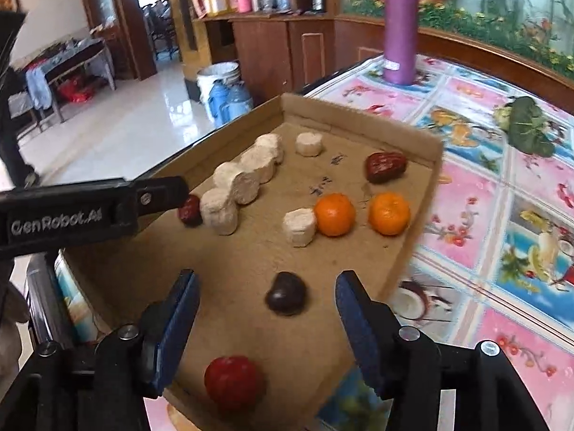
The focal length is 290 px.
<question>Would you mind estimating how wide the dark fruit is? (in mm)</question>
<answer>Around 25 millimetres, I'd say.</answer>
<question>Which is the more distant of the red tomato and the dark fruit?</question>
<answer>Looks like the dark fruit.</answer>
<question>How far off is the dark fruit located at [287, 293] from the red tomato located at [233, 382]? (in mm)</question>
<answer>61 millimetres</answer>
